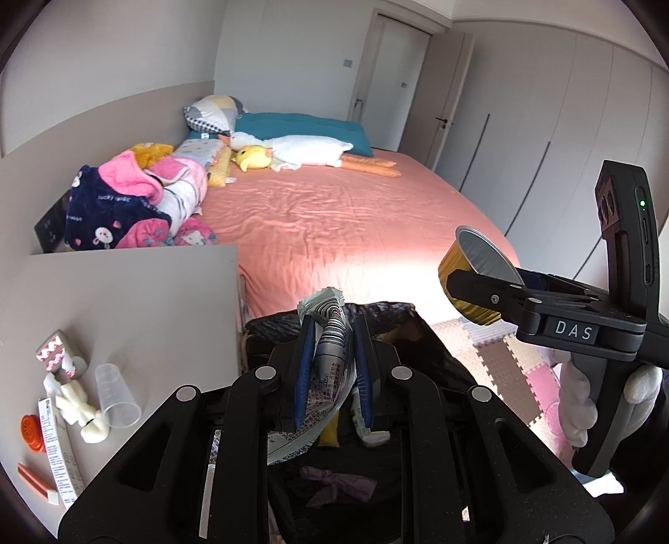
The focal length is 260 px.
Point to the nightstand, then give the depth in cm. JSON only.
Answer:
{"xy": [126, 301], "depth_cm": 25.3}

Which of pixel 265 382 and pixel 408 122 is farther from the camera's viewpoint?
pixel 408 122

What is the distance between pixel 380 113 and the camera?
3638 millimetres

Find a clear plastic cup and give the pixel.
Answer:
[115,393]

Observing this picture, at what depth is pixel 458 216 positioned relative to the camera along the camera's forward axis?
4.385 ft

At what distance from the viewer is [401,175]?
1.675m

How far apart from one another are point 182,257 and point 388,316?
36.8 cm

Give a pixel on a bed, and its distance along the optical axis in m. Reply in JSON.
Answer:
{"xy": [335, 218], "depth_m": 1.074}

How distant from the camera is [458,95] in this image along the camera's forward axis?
6.341ft

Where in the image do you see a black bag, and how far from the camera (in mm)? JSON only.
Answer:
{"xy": [422, 331], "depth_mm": 445}

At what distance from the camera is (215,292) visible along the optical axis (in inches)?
12.05

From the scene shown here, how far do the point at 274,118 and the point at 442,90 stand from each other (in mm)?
1874

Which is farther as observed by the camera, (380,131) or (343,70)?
(380,131)

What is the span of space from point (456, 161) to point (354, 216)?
6.246 ft

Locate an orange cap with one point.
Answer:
(31, 431)

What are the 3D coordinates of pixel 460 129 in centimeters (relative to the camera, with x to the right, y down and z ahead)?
(130.3, -143.0, 218.0)

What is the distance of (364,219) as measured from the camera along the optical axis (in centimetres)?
112.0

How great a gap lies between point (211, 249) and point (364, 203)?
974 millimetres

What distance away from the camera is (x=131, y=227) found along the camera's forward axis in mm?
412

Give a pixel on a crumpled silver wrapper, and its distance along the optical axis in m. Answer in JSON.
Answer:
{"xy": [330, 364], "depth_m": 0.099}

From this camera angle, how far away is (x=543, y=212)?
4.682 ft

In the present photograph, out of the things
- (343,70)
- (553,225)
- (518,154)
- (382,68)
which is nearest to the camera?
(553,225)

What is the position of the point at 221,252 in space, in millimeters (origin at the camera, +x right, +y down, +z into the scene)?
(-173, -22, 365)
